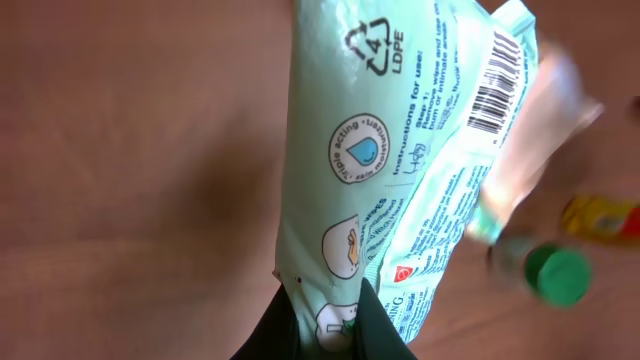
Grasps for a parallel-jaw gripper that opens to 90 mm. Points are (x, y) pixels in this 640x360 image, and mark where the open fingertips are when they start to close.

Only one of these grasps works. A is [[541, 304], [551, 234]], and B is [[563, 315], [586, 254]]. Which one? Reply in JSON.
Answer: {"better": "A", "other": "misses"}

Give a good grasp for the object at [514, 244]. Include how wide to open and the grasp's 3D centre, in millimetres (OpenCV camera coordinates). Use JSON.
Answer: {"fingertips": [[529, 302], [555, 235]], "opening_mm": 85, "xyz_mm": [265, 105, 384]}

